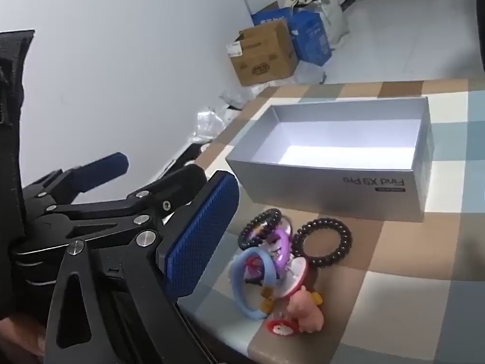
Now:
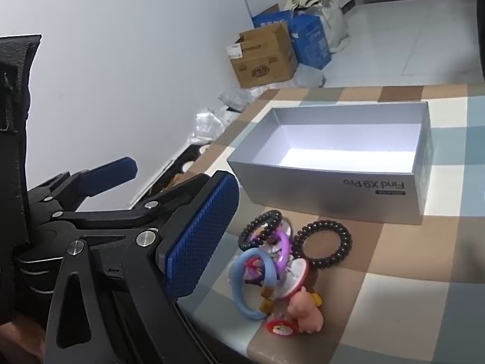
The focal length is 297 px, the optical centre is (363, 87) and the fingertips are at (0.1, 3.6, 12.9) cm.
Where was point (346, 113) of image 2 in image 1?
[346, 109]
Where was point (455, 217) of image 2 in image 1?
[456, 214]
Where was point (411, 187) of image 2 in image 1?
[411, 184]
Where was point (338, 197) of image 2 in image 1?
[337, 195]
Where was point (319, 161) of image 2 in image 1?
[319, 158]
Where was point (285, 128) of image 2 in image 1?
[285, 126]
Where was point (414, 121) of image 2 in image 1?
[414, 117]
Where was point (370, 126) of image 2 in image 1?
[370, 122]
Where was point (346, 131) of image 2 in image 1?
[346, 128]
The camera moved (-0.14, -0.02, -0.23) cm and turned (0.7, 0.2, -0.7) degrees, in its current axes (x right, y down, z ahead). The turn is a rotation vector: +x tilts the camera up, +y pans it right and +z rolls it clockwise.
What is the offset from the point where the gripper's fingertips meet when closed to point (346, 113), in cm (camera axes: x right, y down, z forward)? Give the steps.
Match in image 1: (346, 109)
Lens distortion: small
Corrected for the turn = (346, 109) rotated by (-0.7, -0.2, 0.7) degrees = (345, 112)
Disparity in x = 345 - 346 = -1 px, too small to triangulate
Estimated depth ≈ 31.4 cm
Right of the camera = (x - centre x) · depth / focal length = (346 - 363) · 31.4 / 297 = -1.8 cm
Down from the camera = (y - centre y) · depth / focal length = (113 - 87) · 31.4 / 297 = 2.7 cm
From the fingertips = (right, down, depth) - fingertips = (-1.8, 2.7, 31.4) - (0.1, 3.6, 12.9) = (-1.9, -0.9, 18.5) cm
Between the fingers? no
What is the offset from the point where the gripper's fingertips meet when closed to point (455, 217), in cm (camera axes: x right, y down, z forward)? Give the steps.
Match in image 1: (456, 214)
Lens distortion: too large to triangulate
Estimated depth ≈ 22.5 cm
Right of the camera ≈ 7.7 cm
Down from the camera ≈ 10.9 cm
From the fingertips = (right, down, depth) - fingertips = (7.7, 10.9, 22.5) - (0.1, 3.6, 12.9) = (7.6, 7.3, 9.6) cm
Between the fingers? no
